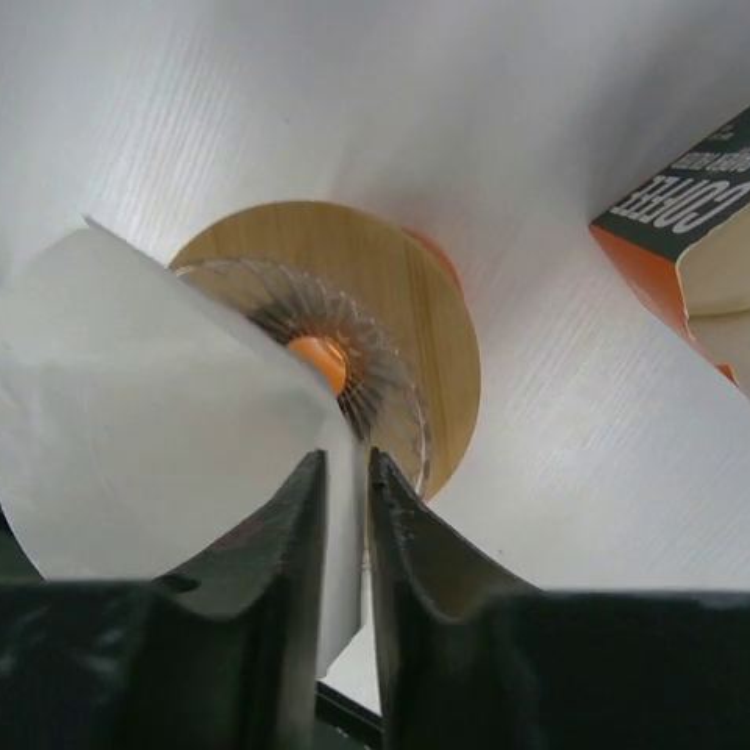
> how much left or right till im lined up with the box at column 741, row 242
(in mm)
Right: 139 millimetres
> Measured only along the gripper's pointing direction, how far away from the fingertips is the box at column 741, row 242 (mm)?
~96 millimetres
